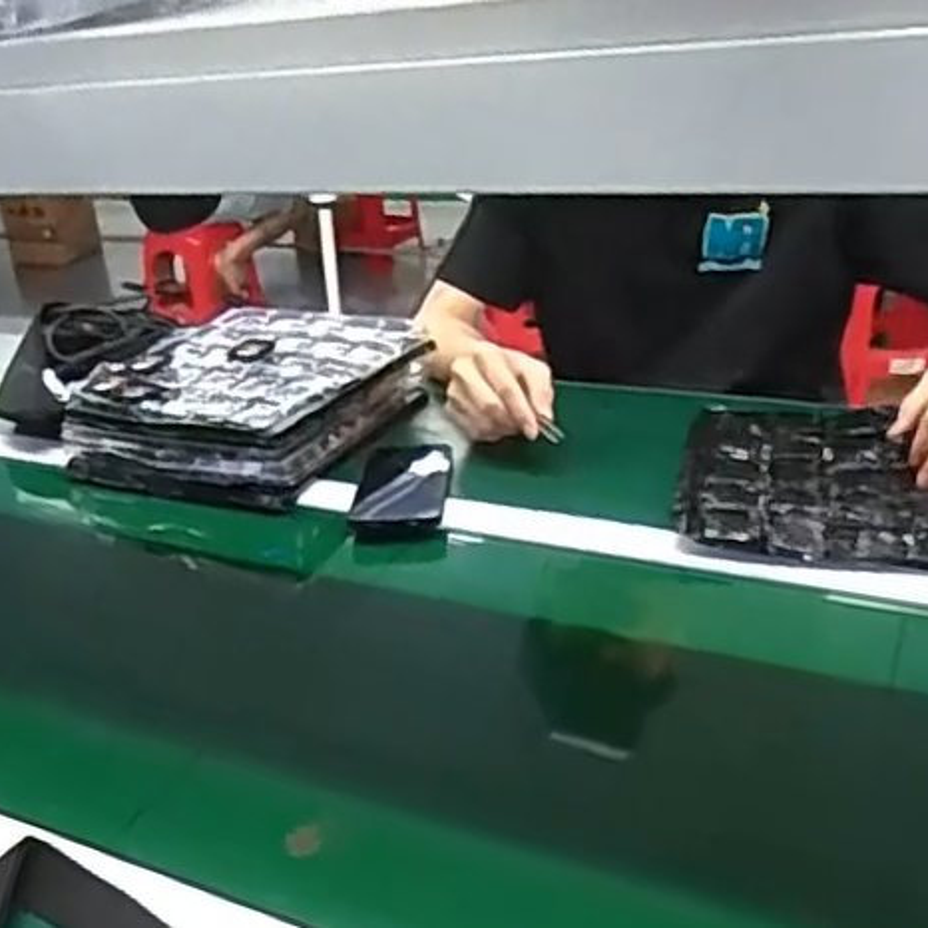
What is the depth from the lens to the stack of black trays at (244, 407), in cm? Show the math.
Edges: (68, 386), (408, 412)
Physical size across the line of sight ~ 35.0 cm
Apparent size = sqrt((408 - 68)**2 + (412 - 386)**2) = 341 px
Focal length ~ 1130 px
Depth = focal length * physical size / apparent size = 1130 * 35.0 / 341 = 116.0 cm
